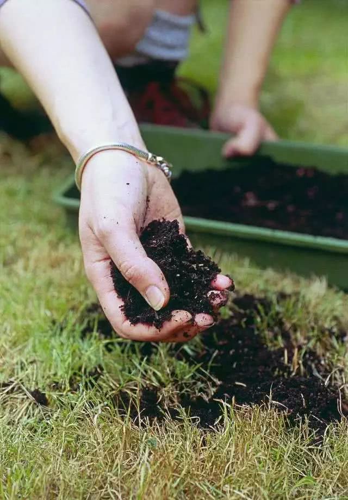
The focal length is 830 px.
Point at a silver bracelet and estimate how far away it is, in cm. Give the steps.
Position in the image: (123, 148)
Edge pixels: (77, 162), (169, 163)
Span in the image = √((169 − 77)² + (163 − 162)²) = 92 px
True span ≈ 7.0 cm
Distance from the camera = focal length × true span ÷ span in the image = 830 × 7.0 ÷ 92 = 63.2 cm
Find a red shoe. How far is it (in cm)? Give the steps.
Position in the image: (165, 95)
Edge pixels: (116, 69), (208, 117)
Span in the image = √((208 − 116)² + (117 − 69)²) = 104 px
True span ≈ 12.6 cm
Distance from the camera = focal length × true span ÷ span in the image = 830 × 12.6 ÷ 104 = 100.6 cm
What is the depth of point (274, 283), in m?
0.738
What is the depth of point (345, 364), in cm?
63.1
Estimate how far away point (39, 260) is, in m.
0.765
